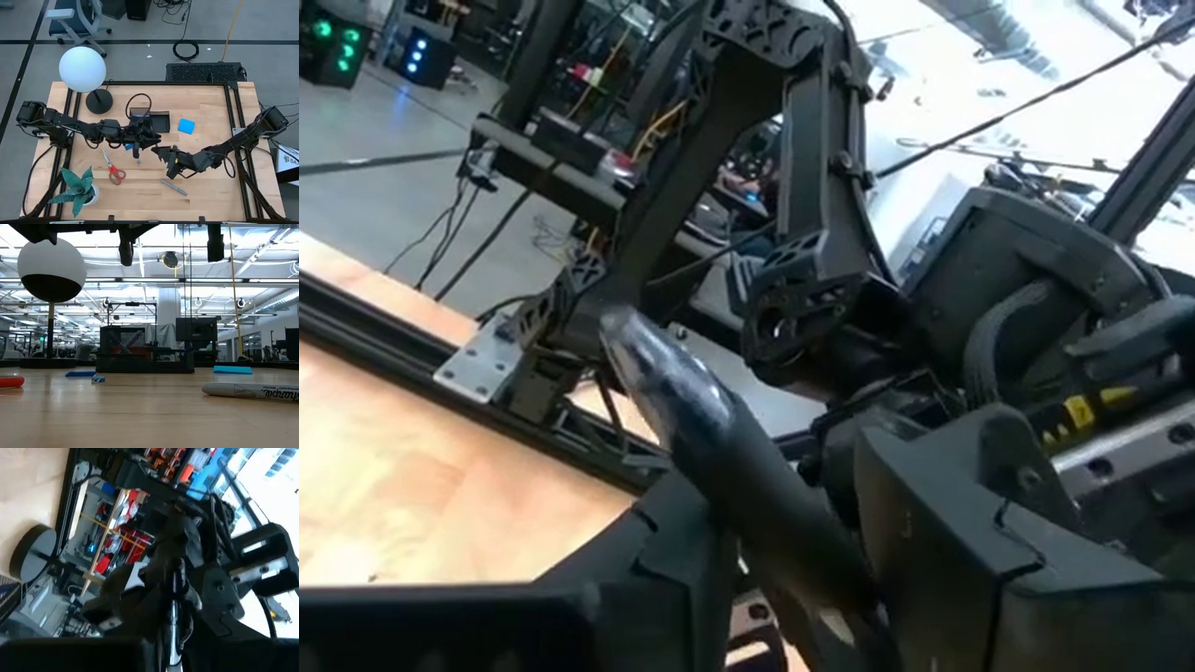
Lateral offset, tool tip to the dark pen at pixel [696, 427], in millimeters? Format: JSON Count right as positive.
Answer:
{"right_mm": -15}
